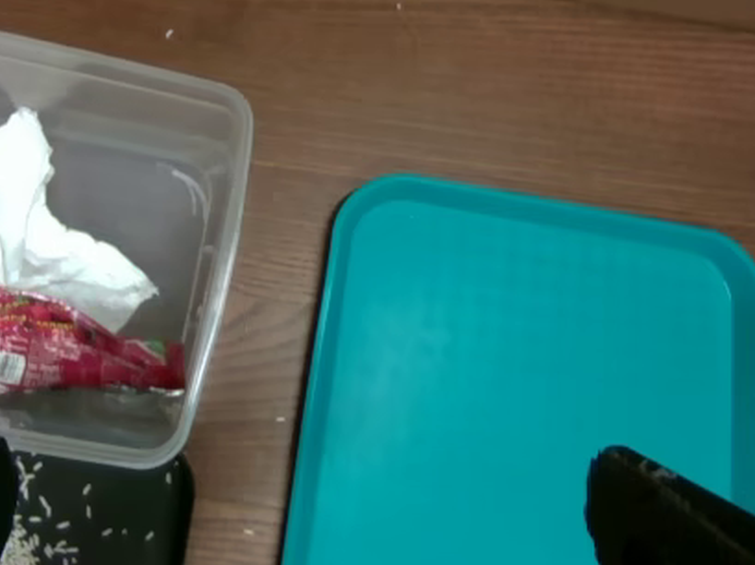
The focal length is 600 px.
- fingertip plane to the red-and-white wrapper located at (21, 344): 20 cm
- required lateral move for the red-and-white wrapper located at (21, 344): left
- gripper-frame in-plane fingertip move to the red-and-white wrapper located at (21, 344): left 15 cm / down 11 cm
